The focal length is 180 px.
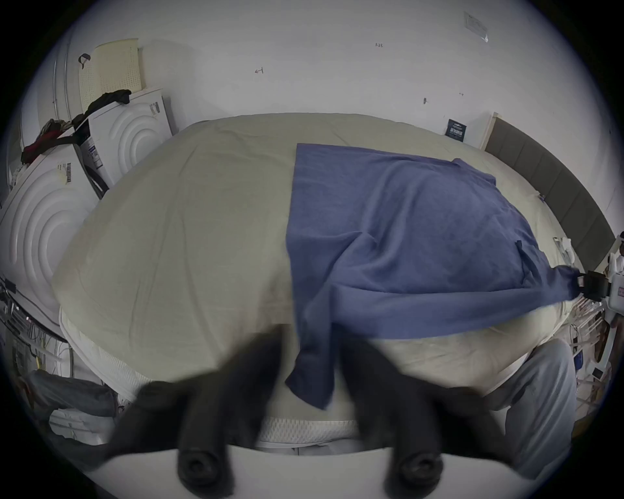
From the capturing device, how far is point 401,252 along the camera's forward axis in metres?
0.202

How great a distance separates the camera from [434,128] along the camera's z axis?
86.1 cm

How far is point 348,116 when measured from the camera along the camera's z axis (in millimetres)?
728

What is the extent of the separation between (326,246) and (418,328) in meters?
0.133

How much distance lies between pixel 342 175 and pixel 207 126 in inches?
30.23

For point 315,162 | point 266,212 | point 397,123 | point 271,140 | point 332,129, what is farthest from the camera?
point 397,123

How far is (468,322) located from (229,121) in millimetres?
1061

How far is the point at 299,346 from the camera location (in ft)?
0.474

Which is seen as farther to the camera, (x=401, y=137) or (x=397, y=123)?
(x=397, y=123)

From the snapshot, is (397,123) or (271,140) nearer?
(271,140)

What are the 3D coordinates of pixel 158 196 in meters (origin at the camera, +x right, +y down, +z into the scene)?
(-0.333, -0.117, 0.295)

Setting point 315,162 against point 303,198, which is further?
point 315,162

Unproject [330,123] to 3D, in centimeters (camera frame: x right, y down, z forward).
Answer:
(6.9, -48.2, 59.1)

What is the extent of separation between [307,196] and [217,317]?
0.684ft

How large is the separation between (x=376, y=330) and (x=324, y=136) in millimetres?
509

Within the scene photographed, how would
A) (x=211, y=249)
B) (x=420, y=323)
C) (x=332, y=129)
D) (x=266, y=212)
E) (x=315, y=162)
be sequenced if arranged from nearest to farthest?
(x=420, y=323), (x=211, y=249), (x=266, y=212), (x=315, y=162), (x=332, y=129)

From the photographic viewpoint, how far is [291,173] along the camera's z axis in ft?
1.061

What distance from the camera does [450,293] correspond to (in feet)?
0.544

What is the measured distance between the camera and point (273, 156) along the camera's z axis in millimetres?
372

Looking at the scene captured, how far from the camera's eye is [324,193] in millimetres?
282

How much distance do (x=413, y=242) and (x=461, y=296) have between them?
91mm

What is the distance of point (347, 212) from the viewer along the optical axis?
0.252m

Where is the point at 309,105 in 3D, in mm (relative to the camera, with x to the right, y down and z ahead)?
(-19, -817, 828)
